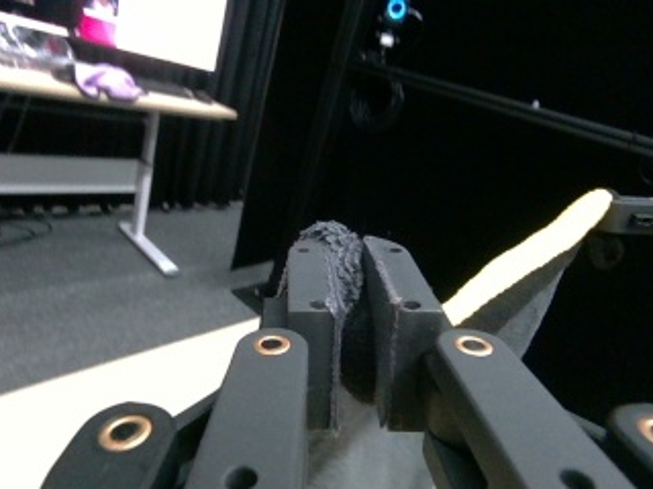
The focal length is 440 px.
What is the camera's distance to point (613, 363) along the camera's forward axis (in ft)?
3.808

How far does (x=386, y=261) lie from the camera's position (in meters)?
0.095

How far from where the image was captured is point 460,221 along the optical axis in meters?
1.469

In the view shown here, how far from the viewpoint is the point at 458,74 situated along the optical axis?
4.692 feet

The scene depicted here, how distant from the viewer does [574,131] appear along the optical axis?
1203 mm

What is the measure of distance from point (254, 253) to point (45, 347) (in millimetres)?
791

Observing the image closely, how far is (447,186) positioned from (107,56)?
1381 millimetres

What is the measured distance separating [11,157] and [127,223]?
0.656 metres

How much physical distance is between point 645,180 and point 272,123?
1120 millimetres

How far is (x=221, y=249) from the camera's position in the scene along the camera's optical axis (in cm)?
234.9

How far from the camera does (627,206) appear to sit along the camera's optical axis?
33.1cm

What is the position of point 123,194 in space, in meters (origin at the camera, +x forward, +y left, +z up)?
(2.366, 1.116, 0.275)

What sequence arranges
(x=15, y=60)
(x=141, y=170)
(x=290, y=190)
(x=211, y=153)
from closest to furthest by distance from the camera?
1. (x=15, y=60)
2. (x=290, y=190)
3. (x=141, y=170)
4. (x=211, y=153)

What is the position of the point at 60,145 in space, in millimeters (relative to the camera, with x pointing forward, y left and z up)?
(1874, 1172, 436)

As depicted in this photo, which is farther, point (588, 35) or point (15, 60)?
point (15, 60)

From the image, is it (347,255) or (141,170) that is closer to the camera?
(347,255)

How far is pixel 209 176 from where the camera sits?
2698 millimetres

